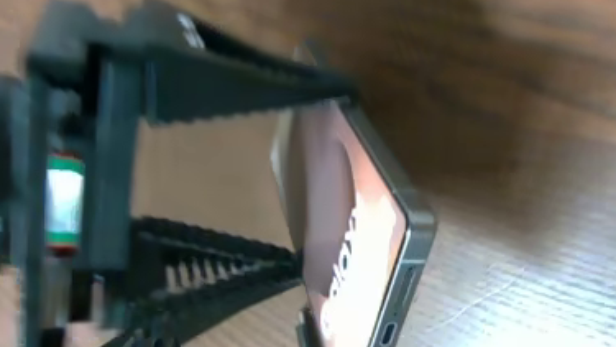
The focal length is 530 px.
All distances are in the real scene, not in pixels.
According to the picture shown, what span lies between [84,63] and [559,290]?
18.7cm

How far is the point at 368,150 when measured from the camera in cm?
16.2

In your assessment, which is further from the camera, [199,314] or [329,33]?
[329,33]

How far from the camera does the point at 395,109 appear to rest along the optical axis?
0.260m

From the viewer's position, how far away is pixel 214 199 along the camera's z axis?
13.98 inches

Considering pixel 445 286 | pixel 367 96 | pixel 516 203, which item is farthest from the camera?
pixel 367 96

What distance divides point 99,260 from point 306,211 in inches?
3.23

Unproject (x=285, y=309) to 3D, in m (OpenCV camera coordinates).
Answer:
(-0.012, 0.078, 0.313)

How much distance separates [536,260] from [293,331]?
149mm

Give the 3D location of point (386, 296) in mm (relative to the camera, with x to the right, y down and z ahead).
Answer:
(22, 33, 143)

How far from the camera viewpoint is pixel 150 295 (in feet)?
0.663

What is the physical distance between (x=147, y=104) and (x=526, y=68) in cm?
15.2

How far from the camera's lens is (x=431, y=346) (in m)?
0.248

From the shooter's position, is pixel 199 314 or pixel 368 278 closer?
pixel 368 278

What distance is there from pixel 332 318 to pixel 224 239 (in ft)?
0.234

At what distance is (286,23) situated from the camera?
310 millimetres

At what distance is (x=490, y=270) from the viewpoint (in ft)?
0.745

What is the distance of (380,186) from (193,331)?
0.093 metres

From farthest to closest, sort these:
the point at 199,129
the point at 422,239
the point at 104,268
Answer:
the point at 199,129
the point at 104,268
the point at 422,239

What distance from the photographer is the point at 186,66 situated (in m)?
0.147

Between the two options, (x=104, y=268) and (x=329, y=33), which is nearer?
(x=104, y=268)

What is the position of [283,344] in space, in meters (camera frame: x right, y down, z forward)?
(-0.013, 0.098, 0.314)

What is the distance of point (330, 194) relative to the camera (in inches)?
7.55
